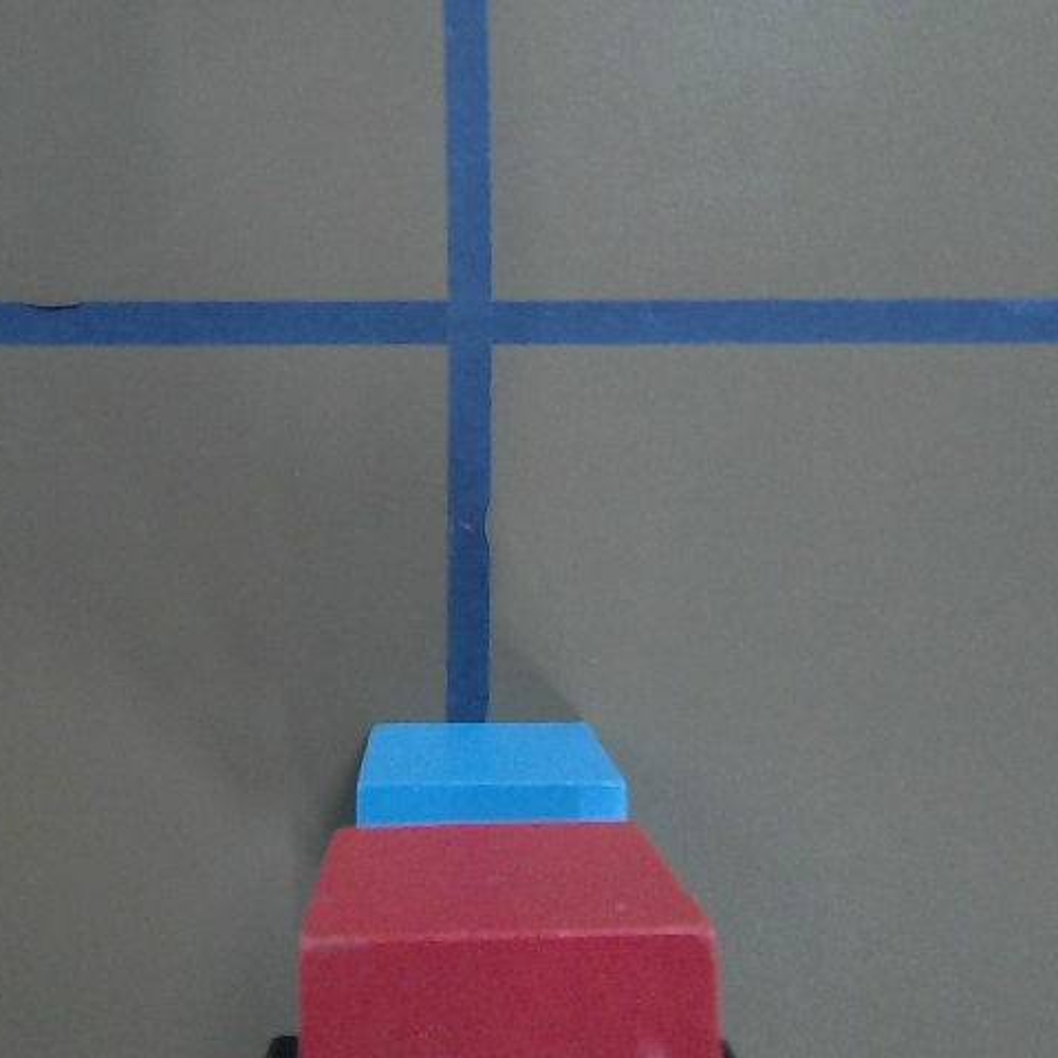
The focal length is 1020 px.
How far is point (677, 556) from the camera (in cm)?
23.7
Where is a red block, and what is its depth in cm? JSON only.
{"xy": [503, 935], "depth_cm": 12.7}
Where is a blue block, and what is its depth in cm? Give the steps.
Pixel: (490, 774)
Opposite edges: (358, 775), (622, 775)
Size in the image = 622 - 358 = 264 px
True size ≈ 5.0 cm
Distance from the camera = focal length · true size / size in the image = 1020 · 5.0 / 264 = 19.3 cm
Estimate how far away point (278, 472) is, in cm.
23.8
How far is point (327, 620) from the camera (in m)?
0.239
